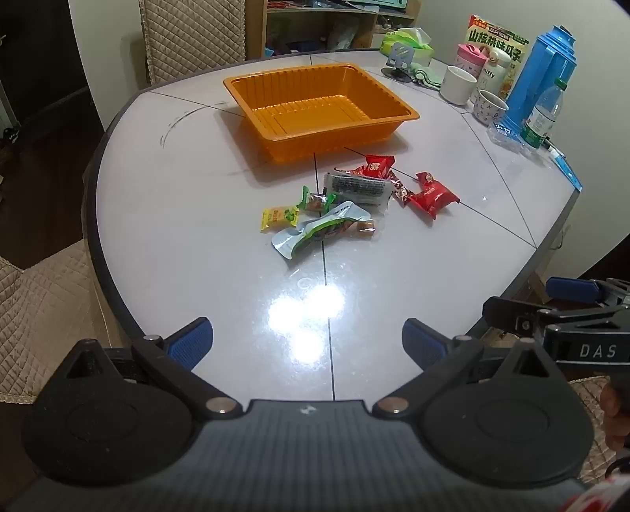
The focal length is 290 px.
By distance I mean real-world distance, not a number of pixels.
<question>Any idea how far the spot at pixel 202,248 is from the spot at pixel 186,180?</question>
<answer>12.4 cm</answer>
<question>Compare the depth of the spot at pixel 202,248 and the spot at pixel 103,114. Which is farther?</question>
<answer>the spot at pixel 103,114</answer>
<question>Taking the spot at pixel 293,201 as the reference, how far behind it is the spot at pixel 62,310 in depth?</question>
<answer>16.6 cm</answer>
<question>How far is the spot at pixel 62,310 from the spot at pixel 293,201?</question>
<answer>68.6 cm</answer>
